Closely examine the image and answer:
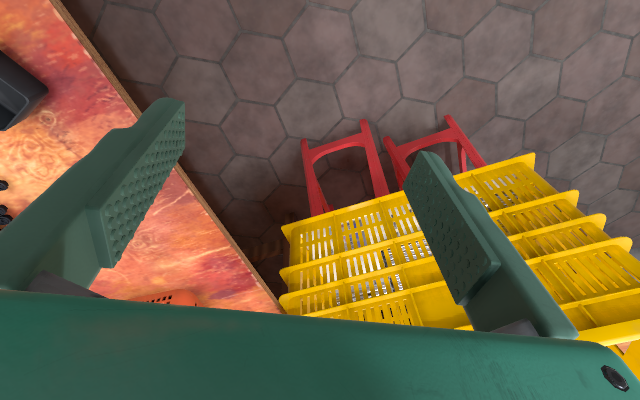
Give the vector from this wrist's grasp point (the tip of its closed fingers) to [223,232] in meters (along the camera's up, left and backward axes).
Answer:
(-0.074, 0.143, -0.343)

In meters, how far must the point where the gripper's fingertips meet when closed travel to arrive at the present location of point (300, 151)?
1.084

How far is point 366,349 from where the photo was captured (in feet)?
0.155

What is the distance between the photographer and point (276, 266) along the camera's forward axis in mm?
1611

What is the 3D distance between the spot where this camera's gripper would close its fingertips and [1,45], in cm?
37.6

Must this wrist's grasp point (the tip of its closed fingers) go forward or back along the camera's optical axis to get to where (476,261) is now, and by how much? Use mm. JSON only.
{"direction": "back", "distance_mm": 45}

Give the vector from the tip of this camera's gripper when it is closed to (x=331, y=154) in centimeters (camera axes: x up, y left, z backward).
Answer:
(15.5, -5.2, -108.5)

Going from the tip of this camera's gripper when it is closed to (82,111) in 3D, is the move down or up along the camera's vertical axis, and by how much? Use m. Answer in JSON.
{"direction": "up", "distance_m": 0.077}

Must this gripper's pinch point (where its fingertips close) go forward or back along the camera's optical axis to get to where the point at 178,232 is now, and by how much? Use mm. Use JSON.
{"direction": "forward", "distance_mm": 332}

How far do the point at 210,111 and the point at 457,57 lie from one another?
853mm

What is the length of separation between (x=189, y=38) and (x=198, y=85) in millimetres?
141

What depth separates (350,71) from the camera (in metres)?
1.041

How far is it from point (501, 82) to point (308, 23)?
0.694 meters

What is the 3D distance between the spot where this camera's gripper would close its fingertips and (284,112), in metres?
1.019

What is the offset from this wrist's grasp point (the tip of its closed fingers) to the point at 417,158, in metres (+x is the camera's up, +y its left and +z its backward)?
(-0.004, -0.053, -0.005)

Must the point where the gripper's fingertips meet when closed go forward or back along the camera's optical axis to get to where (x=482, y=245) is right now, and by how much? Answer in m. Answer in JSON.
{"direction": "back", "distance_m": 0.045}

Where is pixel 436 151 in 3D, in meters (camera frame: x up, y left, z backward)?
(0.193, -0.464, -1.248)

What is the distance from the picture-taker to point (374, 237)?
66.4cm

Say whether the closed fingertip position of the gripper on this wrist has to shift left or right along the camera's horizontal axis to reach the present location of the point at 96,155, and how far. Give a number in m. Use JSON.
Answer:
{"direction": "left", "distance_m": 0.055}

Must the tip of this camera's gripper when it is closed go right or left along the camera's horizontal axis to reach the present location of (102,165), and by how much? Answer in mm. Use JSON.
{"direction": "left", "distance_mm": 51}
